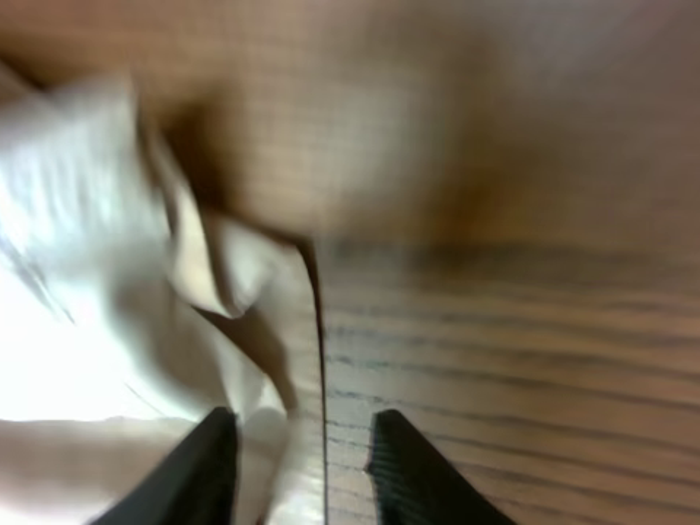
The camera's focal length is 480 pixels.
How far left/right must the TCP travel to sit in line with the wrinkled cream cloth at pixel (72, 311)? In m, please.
left: 0.070 metres
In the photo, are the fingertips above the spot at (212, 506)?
yes
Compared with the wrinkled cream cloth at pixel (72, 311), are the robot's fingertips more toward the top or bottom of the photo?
bottom
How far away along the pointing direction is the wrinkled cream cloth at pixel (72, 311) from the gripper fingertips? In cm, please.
5.0 centimetres
